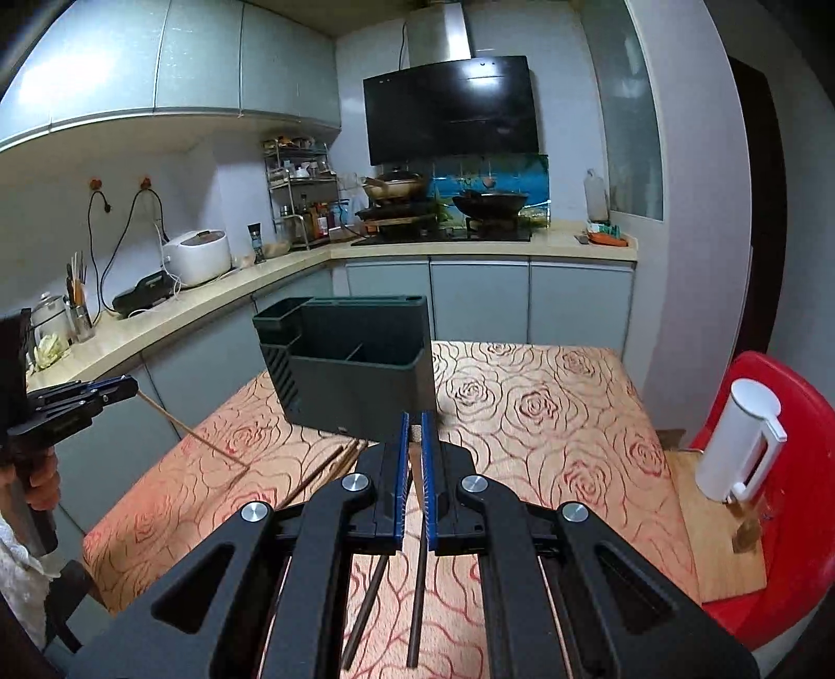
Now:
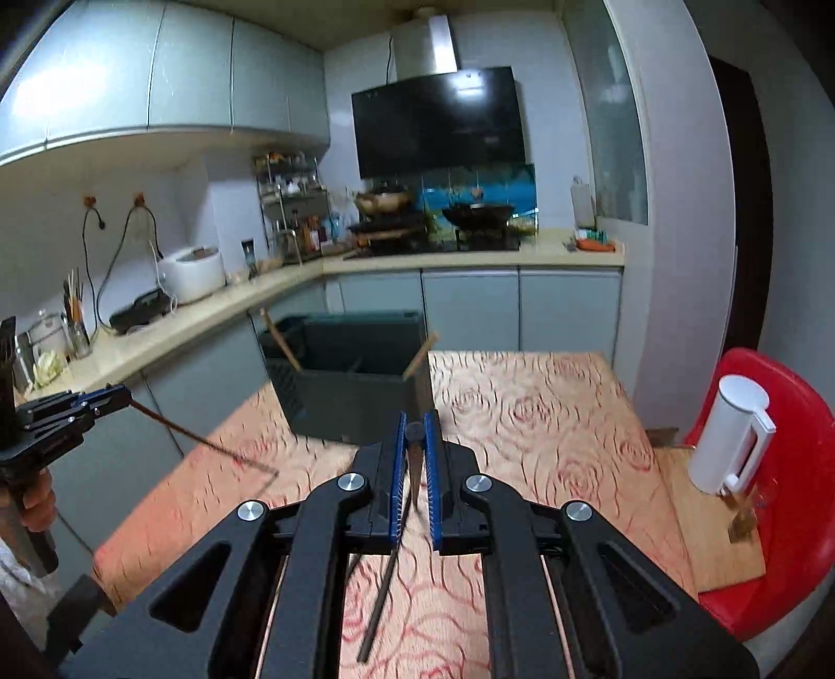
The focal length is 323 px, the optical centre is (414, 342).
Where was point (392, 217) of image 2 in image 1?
[401, 203]
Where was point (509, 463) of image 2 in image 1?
[513, 461]
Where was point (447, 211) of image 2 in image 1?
[458, 199]
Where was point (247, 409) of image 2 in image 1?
[243, 395]
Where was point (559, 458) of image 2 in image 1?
[566, 458]
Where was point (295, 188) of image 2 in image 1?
[304, 173]
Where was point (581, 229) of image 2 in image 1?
[594, 223]
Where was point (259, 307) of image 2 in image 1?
[264, 291]
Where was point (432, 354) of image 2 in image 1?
[436, 343]
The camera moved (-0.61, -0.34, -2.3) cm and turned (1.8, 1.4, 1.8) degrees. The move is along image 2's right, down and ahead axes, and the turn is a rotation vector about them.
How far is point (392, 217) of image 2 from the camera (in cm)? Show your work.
Same point in image 1: (401, 203)
Lens distortion: too large to triangulate
Estimated depth ~ 133.6 cm
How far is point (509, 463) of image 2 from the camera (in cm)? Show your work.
Same point in image 1: (513, 461)
Lens distortion: too large to triangulate
Estimated depth ~ 35.1 cm
